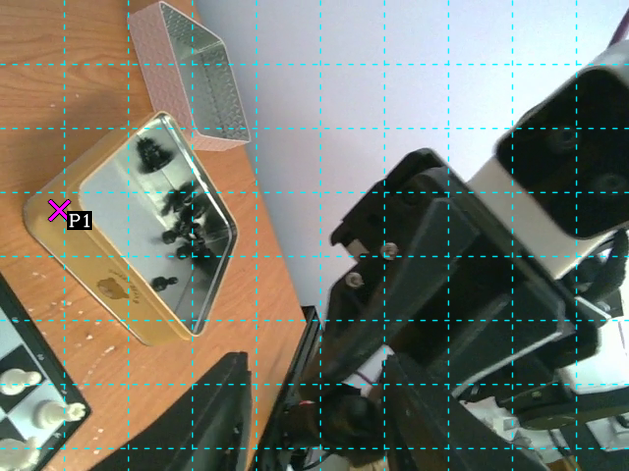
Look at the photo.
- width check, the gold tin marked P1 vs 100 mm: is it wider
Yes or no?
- Yes
